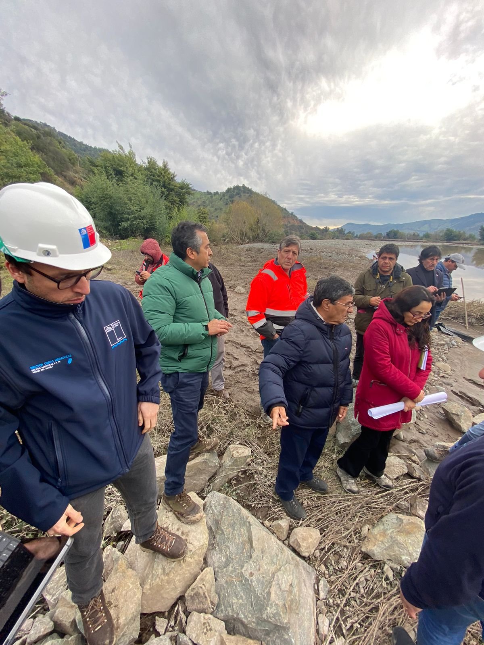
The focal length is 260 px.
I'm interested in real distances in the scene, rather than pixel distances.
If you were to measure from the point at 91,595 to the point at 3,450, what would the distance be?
884mm

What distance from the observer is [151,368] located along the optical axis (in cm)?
142

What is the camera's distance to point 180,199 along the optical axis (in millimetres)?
23266

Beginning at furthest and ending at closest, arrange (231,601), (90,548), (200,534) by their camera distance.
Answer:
(200,534)
(231,601)
(90,548)

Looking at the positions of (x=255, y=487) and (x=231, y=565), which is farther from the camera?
(x=255, y=487)

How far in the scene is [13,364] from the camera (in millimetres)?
860

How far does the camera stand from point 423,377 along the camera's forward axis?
6.82ft

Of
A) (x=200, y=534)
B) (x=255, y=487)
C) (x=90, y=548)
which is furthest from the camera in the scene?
(x=255, y=487)

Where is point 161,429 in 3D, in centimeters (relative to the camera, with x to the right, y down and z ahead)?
(-84, 111, 267)

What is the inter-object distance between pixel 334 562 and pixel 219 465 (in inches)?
41.2

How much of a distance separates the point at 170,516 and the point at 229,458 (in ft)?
2.08

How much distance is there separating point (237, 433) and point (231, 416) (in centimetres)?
32

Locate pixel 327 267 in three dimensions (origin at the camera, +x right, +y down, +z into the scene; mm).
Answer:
(4503, -2928, 13484)

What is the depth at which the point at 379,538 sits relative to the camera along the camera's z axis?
5.79 feet

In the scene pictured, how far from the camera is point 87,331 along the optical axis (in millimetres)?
1032

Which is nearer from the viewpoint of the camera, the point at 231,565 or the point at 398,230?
the point at 231,565

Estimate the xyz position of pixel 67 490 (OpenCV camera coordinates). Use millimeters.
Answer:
(-695, 672, 1020)

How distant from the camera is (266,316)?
293 centimetres

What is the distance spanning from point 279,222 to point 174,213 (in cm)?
1102

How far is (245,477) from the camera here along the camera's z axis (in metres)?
2.21

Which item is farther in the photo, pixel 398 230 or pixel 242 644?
pixel 398 230

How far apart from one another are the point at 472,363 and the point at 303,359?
5.23 metres

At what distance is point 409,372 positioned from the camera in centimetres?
204
